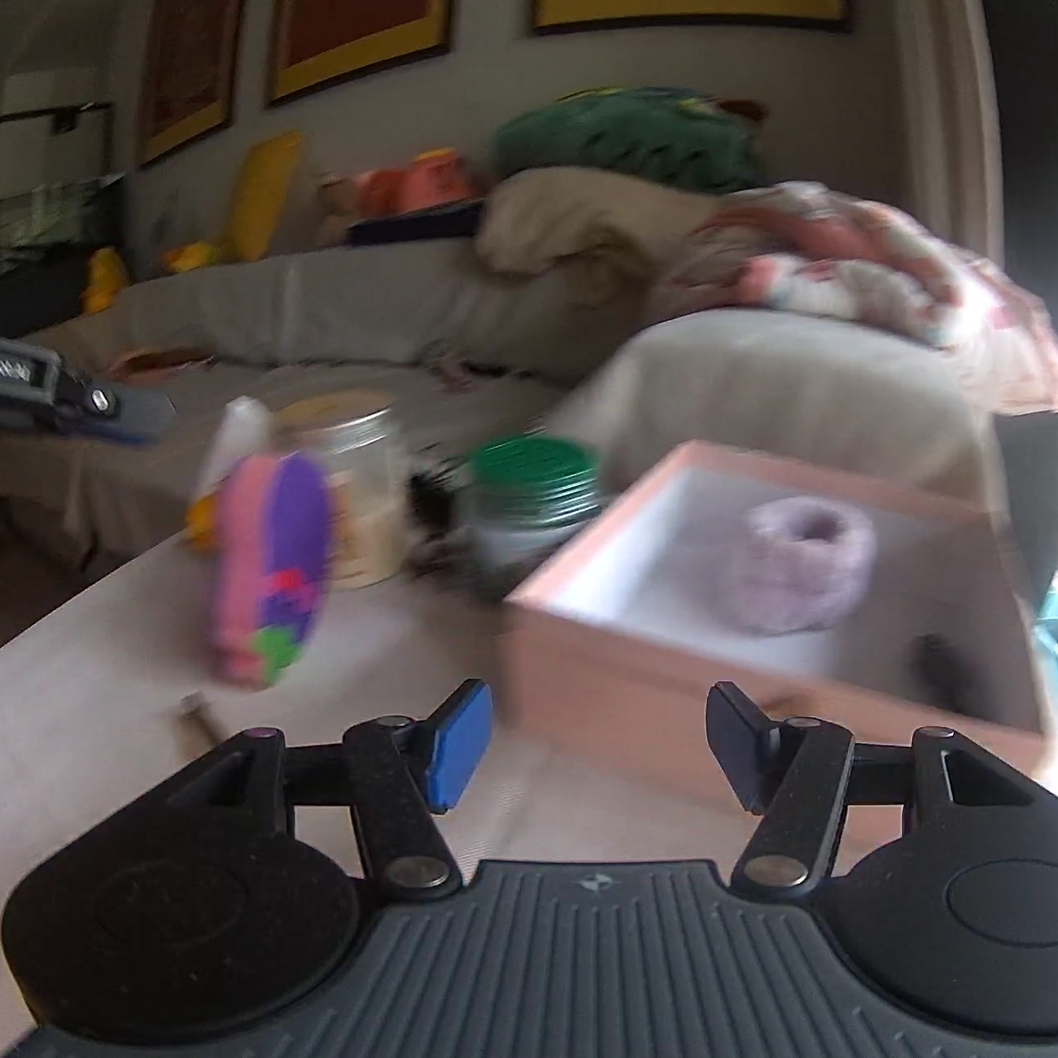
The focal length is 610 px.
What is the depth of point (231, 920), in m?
0.043
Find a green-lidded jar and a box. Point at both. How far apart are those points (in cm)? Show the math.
Green-lidded jar: pixel (531, 494), depth ≈ 27.2 cm
Box: pixel (618, 637), depth ≈ 19.4 cm
Gap across the image ≈ 6.4 cm
Depth gap = 27.2 - 19.4 = 7.8 cm
Distance = sqrt(gap across the image^2 + depth gap^2) = sqrt(6.4^2 + 7.8^2) = 10.1 cm
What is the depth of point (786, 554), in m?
0.282
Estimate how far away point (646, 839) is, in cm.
19.8
